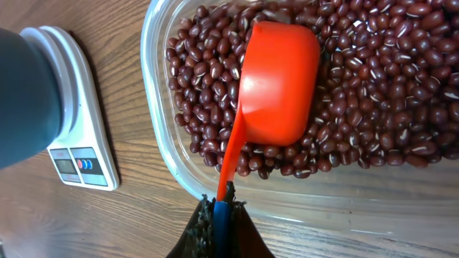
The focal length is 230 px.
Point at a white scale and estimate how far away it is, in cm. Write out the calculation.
Location: (79, 150)
Endpoints: (47, 27), (89, 187)
Apparent size = √((89 - 47)² + (187 - 27)²) = 165 px
True size ≈ 21.2 cm
Distance = focal length · true size / apparent size = 230 · 21.2 / 165 = 29.6 cm
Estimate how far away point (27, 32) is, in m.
0.27
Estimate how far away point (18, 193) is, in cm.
58.6
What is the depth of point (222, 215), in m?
0.08
